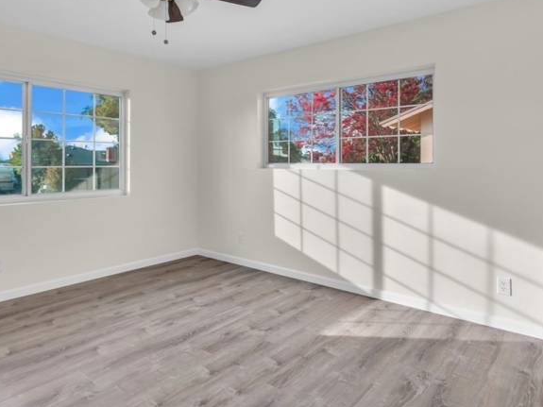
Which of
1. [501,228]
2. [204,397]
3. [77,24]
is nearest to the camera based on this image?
[204,397]

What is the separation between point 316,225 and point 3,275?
9.78 feet

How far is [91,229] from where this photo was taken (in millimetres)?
4383

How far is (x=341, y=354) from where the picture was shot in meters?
2.67

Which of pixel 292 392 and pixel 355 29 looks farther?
pixel 355 29

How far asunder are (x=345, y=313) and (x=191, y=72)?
3.65 metres

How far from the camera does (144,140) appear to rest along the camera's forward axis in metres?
4.82

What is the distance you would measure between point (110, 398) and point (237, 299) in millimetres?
1649

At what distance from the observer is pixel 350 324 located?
3178 mm

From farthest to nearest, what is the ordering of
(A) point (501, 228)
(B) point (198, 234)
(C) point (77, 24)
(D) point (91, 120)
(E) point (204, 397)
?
(B) point (198, 234) > (D) point (91, 120) > (C) point (77, 24) > (A) point (501, 228) > (E) point (204, 397)

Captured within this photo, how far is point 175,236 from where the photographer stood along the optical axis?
5236mm

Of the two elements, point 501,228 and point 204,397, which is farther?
point 501,228

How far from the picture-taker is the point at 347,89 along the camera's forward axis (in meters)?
3.99

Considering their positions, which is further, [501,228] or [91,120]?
[91,120]

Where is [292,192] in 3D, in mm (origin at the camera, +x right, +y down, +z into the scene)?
(227, -126, 4405)

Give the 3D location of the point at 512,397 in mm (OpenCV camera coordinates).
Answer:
(1289, 1035, 2172)

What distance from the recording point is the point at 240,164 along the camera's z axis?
16.2 feet

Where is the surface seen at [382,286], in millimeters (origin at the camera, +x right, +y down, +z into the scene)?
(1027, 764, 3730)

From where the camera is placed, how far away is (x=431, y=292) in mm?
3414

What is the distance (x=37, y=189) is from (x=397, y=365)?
3.65 metres

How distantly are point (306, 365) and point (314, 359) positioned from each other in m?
0.10

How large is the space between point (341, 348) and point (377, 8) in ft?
8.50

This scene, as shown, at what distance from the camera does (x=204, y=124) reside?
531 cm
